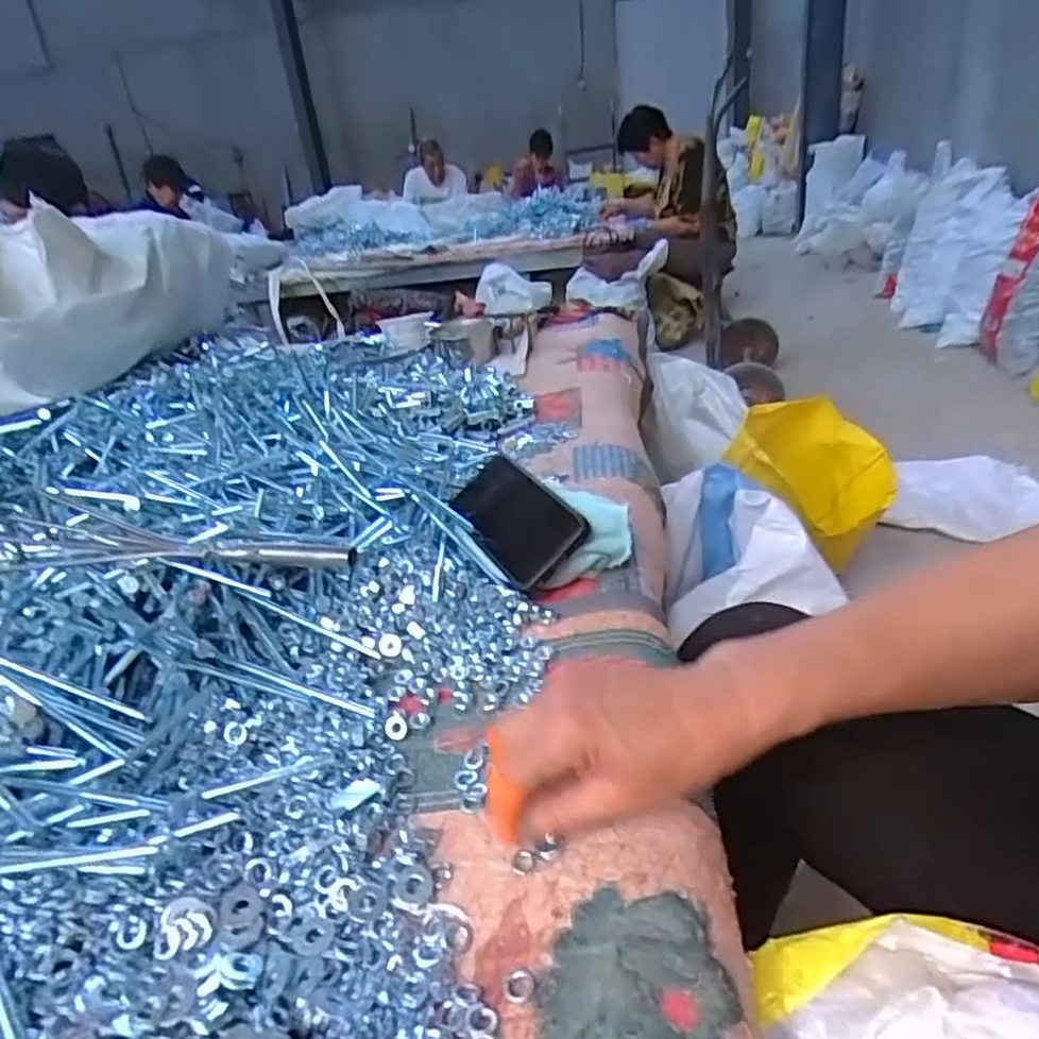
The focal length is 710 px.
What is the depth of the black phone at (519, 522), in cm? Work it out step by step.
Edges: (473, 478), (561, 564)
Real size parallel to the image plane ≈ 10.5 cm
Size in the image = √((561 − 473)² + (564 − 478)²) = 123 px
Distance = focal length × real size / size in the image = 710 × 10.5 / 123 = 60.6 cm
